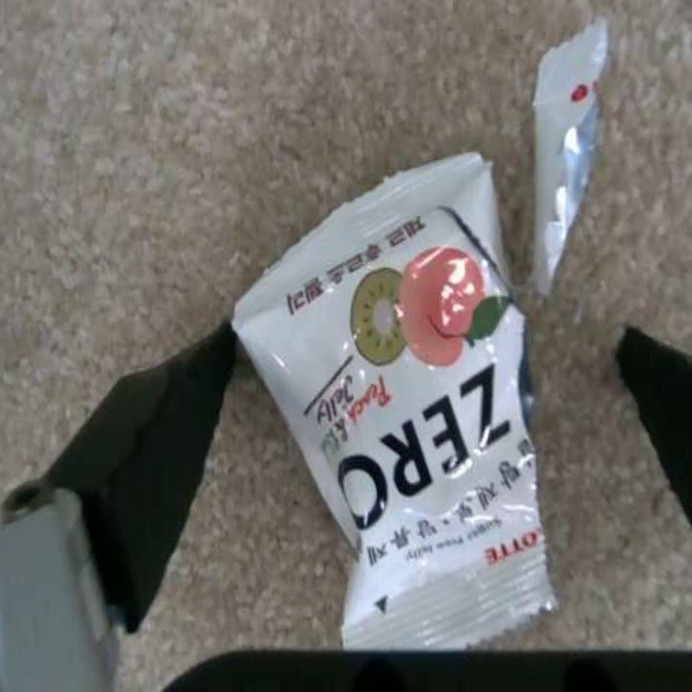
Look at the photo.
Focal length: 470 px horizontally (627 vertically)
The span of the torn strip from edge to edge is 1.3 cm.
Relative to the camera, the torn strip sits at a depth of 10.7 cm.
